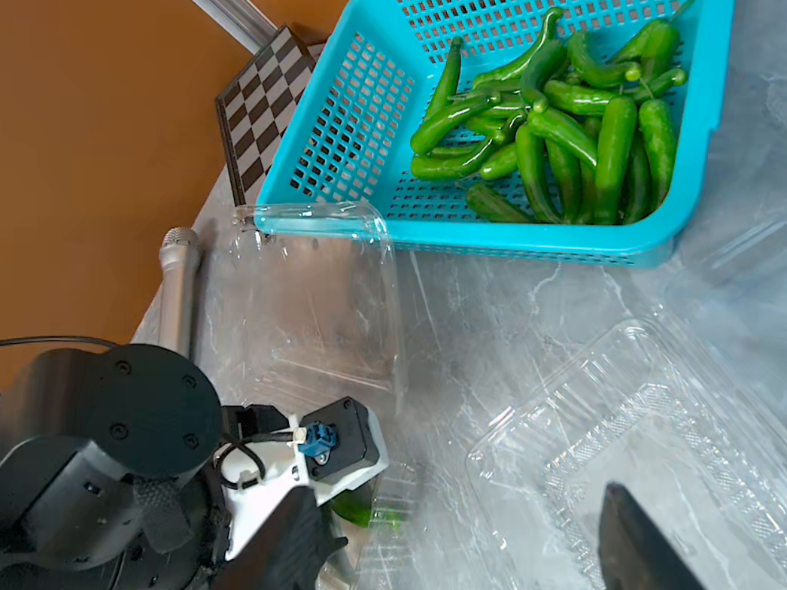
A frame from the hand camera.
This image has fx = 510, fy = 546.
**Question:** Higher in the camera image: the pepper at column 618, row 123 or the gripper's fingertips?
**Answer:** the pepper at column 618, row 123

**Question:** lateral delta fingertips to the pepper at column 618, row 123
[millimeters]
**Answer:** 105 mm to the right

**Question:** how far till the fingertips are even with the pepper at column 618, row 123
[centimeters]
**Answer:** 26.6 cm

